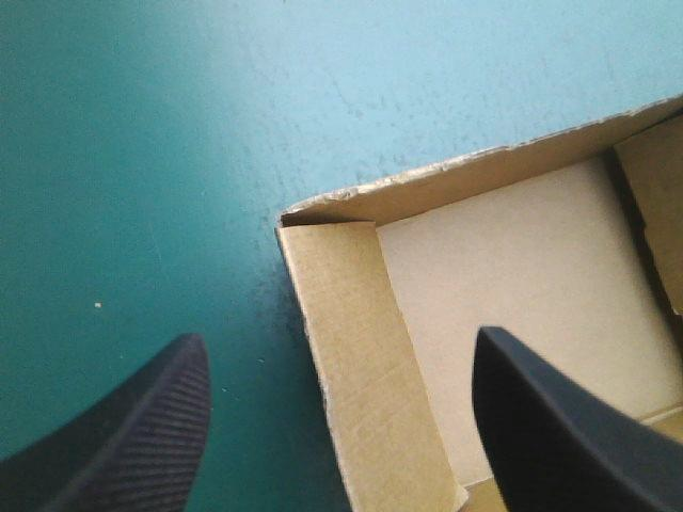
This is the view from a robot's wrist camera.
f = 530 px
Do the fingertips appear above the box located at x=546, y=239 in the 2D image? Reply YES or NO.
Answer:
NO.
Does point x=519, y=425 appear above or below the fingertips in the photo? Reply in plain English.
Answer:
Point x=519, y=425 appears below the fingertips in the photo.
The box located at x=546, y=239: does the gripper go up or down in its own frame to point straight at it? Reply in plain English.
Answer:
Move down.
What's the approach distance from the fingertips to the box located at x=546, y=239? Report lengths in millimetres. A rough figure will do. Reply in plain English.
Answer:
Something like 227 mm.
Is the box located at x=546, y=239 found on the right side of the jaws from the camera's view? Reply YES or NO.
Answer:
YES
